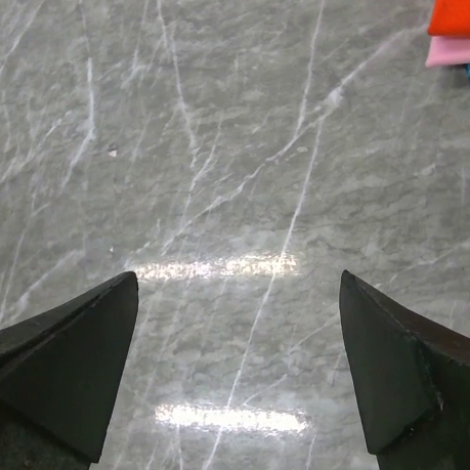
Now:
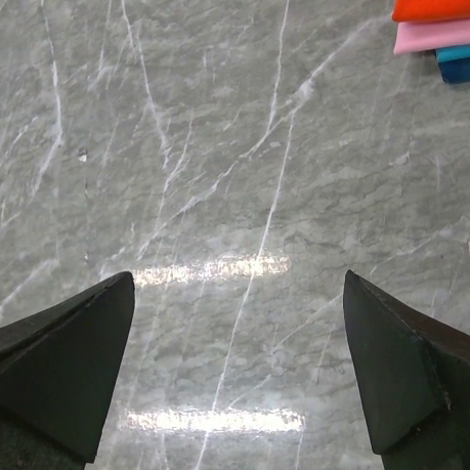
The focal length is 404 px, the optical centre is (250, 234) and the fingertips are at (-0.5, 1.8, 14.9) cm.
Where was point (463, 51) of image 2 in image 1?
out of view
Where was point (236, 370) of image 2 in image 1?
[253, 367]
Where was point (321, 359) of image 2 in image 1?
[337, 362]
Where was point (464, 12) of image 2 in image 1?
out of view
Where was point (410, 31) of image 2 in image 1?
[443, 45]
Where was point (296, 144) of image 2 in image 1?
[323, 150]
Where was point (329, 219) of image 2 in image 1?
[352, 225]
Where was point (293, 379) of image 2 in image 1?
[308, 380]
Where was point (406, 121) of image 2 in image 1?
[433, 133]
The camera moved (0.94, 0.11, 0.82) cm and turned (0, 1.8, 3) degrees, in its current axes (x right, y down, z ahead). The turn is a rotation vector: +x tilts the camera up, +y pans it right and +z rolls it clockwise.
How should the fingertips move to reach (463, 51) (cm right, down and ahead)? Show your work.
In image 1: out of view, so can't triangulate
Depth by eye ≈ 28.0 cm
Right of the camera ≈ 14.9 cm
Down from the camera ≈ -12.8 cm
From the fingertips = (right, down, depth) - fingertips = (14.9, -12.8, 28.0) - (-0.5, 1.8, 14.9) = (15.4, -14.6, 13.1) cm
Between the fingers? no
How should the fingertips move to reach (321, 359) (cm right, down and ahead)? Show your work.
In image 1: (337, 362)
Lens distortion: small
Corrected for the turn = (337, 362) rotated by (0, -1.8, -3) degrees = (330, 357)
Shift in x = 330 - 321 = 9 px, too small to triangulate
Depth by eye ≈ 31.4 cm
Right of the camera = (x - centre x) * depth / focal length = (321 - 250) * 31.4 / 404 = 5.5 cm
Down from the camera = (y - centre y) * depth / focal length = (359 - 234) * 31.4 / 404 = 9.7 cm
From the fingertips = (right, down, depth) - fingertips = (5.5, 9.7, 31.4) - (-0.5, 1.8, 14.9) = (6.0, 7.9, 16.5) cm
Between the fingers? no
